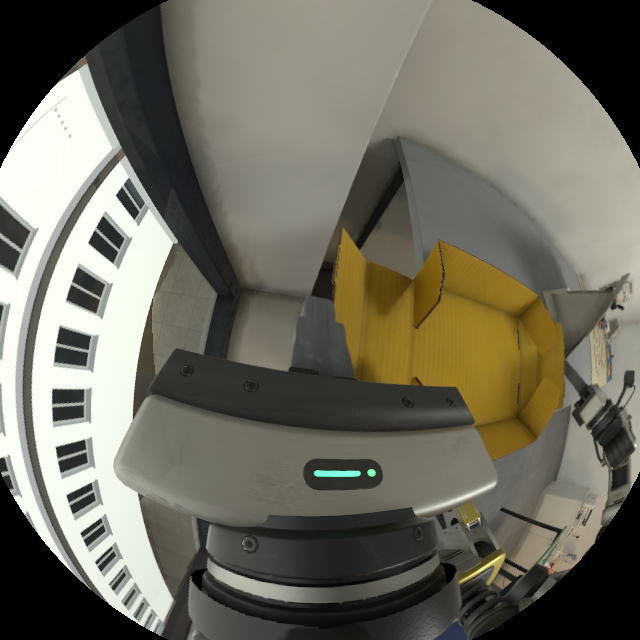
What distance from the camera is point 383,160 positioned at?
45.1cm

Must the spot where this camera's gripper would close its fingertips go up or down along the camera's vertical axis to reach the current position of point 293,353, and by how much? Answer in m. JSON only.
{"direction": "down", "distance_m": 0.022}

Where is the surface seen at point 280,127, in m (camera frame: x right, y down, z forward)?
(-0.055, -0.269, 0.209)

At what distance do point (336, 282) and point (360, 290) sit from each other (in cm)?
5.1

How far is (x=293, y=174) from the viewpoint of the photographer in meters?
0.30

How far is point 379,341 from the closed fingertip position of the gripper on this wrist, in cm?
8.4

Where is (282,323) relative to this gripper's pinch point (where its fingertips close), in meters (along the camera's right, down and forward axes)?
(-0.145, 0.021, 0.677)

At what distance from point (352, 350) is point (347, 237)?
0.313ft

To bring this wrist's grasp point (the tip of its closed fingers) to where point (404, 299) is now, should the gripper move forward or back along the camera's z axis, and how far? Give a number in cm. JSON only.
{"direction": "forward", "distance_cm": 7.5}

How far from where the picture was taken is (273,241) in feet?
1.66

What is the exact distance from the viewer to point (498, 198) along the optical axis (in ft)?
1.25

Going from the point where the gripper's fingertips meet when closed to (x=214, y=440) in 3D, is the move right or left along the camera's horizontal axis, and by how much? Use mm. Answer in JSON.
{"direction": "left", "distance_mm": 22}

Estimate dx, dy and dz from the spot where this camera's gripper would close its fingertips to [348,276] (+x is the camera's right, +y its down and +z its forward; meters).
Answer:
(0.025, -0.028, 0.017)

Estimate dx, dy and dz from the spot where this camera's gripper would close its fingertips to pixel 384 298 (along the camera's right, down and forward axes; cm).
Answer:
(7.0, -1.5, 6.4)

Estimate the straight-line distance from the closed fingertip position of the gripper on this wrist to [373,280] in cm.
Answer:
9.3

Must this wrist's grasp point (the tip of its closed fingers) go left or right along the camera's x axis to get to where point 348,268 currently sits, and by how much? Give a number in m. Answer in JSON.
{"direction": "right", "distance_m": 0.025}

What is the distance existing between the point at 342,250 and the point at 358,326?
2.68 inches

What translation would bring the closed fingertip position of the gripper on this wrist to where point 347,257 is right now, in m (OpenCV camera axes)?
(0.025, -0.044, 0.016)

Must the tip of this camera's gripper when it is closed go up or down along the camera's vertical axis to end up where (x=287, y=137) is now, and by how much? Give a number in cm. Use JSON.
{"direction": "up", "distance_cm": 25.6}

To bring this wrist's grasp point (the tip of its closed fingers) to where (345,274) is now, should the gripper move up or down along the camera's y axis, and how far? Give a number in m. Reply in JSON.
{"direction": "up", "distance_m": 0.028}
